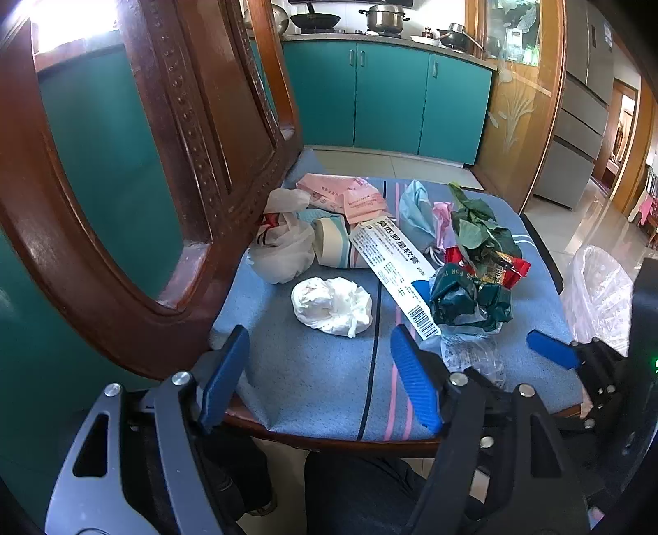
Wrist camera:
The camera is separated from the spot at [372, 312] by 24.3 centimetres.
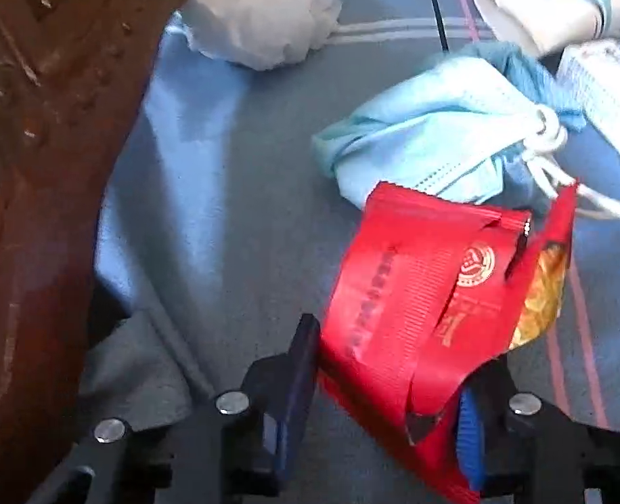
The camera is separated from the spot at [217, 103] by 21.3 centimetres.
